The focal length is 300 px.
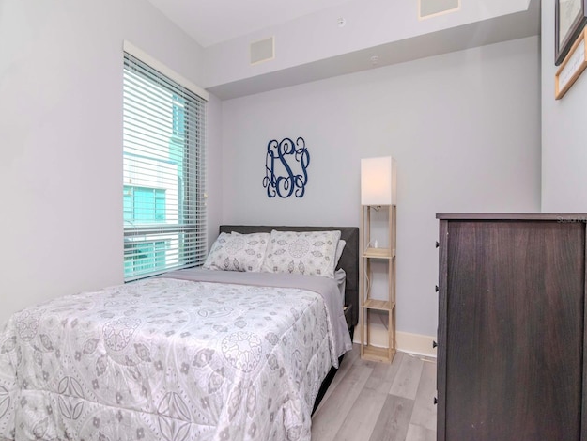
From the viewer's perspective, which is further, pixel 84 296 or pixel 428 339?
pixel 428 339

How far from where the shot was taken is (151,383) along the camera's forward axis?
1.16 m

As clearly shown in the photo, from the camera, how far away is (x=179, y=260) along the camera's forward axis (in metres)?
2.86

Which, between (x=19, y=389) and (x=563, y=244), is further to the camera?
(x=19, y=389)

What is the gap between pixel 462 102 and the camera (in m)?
2.42

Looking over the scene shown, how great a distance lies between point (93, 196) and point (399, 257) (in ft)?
8.03

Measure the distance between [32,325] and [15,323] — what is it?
125 mm

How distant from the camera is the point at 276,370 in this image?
1.18 metres

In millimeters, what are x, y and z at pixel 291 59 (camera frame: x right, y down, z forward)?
(-18, -1434, 2640)

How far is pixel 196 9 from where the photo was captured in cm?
251

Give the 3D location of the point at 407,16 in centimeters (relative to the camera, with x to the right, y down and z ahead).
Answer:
(86, -155, 225)

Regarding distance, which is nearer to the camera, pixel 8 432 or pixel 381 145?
pixel 8 432

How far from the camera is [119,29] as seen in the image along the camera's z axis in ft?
7.20

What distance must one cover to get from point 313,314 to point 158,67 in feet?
7.76

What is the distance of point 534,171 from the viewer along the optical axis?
2237 mm

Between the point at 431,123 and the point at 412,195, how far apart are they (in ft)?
2.03

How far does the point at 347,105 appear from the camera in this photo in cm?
281

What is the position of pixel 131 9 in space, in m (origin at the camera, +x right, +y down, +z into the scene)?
(-1.25, -1.63, 2.28)

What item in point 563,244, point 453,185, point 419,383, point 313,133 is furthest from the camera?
point 313,133

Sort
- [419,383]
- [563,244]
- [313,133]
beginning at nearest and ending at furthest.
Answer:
[563,244] → [419,383] → [313,133]

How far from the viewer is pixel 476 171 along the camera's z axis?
2393mm

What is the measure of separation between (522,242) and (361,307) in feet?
5.51

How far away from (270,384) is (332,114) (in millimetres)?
2438
